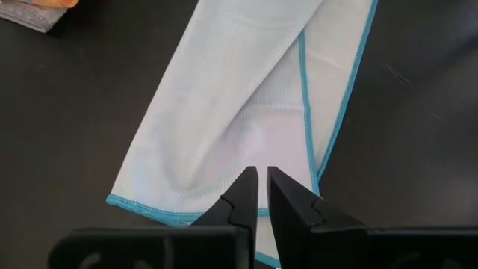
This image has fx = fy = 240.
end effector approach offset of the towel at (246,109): 0.12 metres
